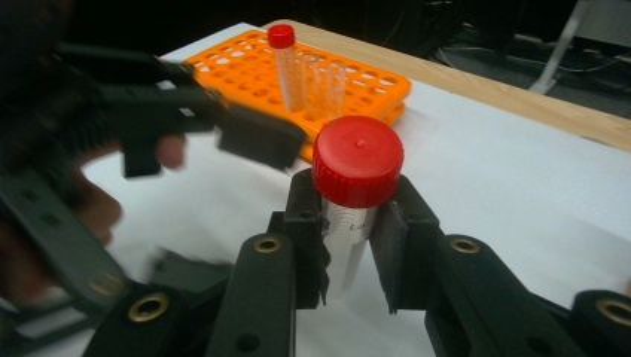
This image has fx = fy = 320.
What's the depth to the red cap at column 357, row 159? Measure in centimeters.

7.6 centimeters from the camera.

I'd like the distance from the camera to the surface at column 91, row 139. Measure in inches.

I'd say 4.9 inches.

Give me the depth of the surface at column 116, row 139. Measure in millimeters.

About 130 millimeters.

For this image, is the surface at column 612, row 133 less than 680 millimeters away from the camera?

yes

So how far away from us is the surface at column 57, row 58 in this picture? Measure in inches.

About 4.9 inches.

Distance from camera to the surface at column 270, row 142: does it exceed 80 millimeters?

yes

